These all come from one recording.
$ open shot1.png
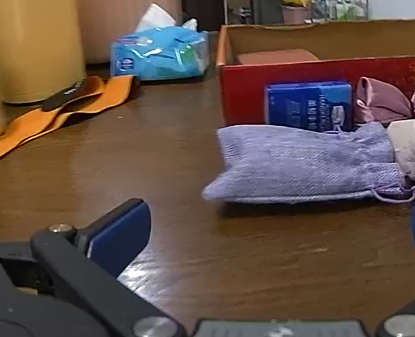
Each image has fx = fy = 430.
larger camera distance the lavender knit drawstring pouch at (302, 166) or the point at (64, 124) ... the point at (64, 124)
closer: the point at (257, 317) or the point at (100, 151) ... the point at (257, 317)
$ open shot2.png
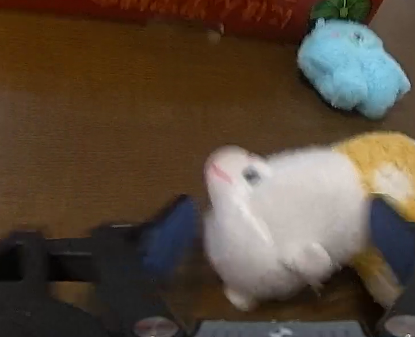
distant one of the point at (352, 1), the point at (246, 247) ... the point at (352, 1)
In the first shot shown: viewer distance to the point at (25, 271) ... 98 mm
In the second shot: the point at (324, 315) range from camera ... 179 mm
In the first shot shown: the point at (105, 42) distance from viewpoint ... 698 mm
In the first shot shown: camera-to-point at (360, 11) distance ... 2078 mm
